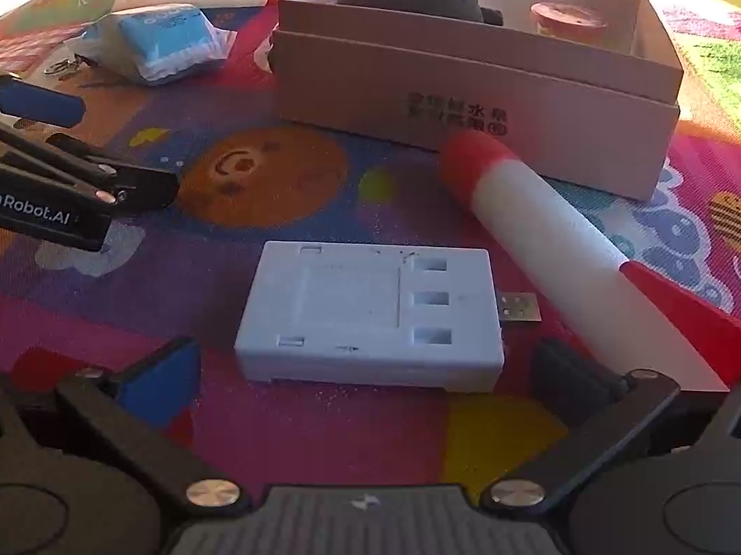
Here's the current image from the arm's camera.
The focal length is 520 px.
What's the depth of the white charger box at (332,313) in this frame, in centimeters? 15.2 centimeters.
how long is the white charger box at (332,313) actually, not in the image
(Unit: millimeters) 76 millimeters.
